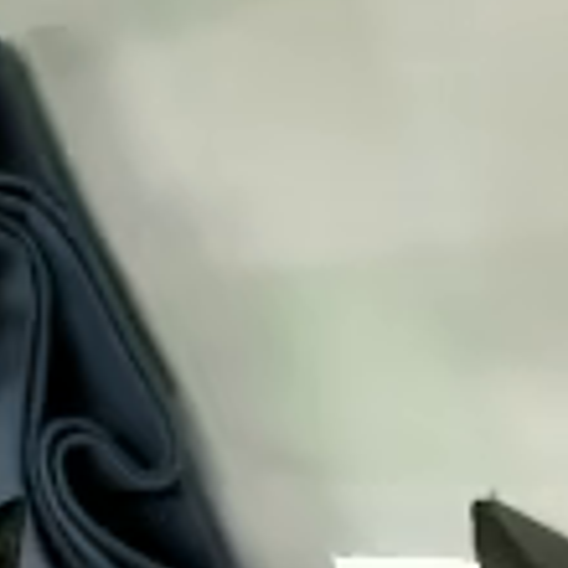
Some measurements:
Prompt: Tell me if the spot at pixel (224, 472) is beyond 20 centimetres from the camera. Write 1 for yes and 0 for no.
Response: 1

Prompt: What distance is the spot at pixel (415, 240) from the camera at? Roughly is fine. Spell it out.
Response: Eighteen centimetres.

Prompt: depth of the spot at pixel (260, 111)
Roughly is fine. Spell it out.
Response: Nineteen centimetres.

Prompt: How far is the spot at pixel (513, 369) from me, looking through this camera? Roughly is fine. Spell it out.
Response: Nineteen centimetres.

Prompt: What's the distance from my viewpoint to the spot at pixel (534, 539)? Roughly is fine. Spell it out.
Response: Eighteen centimetres.

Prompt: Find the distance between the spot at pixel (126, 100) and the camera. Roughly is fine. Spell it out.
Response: Twenty centimetres.

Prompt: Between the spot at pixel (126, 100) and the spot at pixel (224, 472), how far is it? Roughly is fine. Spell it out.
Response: Eight centimetres.

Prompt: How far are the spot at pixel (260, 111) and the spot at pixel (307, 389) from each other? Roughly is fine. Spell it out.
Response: Five centimetres.

